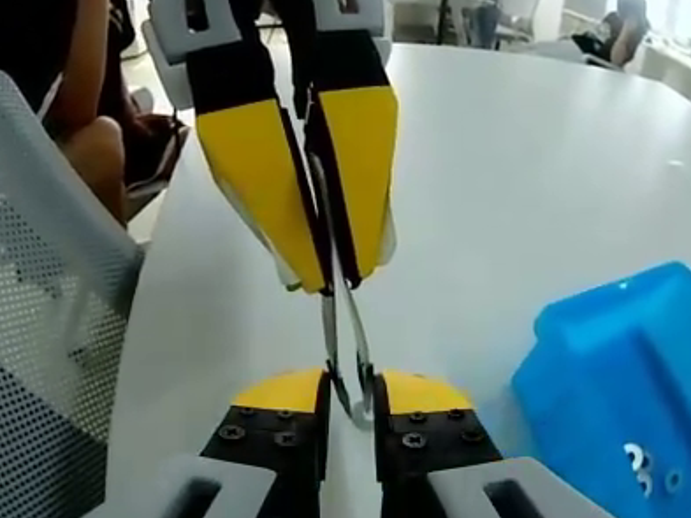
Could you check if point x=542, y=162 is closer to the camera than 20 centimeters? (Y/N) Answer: N.
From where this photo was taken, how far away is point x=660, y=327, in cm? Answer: 16.1
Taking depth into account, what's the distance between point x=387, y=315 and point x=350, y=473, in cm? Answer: 8.7
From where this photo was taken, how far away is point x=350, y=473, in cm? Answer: 13.8
